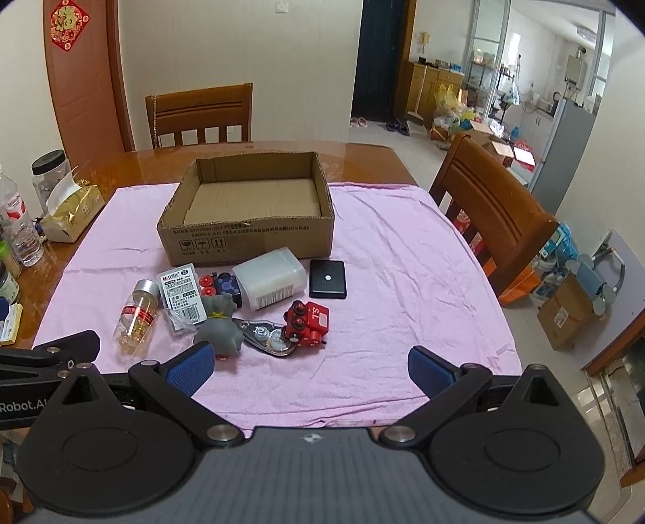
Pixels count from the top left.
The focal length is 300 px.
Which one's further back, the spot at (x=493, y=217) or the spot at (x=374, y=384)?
the spot at (x=493, y=217)
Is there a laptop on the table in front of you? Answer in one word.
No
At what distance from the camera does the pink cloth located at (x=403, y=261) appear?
46.0 cm
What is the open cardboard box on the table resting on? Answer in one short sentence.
The open cardboard box is resting on a pink cloth.
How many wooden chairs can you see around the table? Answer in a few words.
Two wooden chairs
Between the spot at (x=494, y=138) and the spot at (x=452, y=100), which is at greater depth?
the spot at (x=452, y=100)
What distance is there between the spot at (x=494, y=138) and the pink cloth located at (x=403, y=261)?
326.9 cm
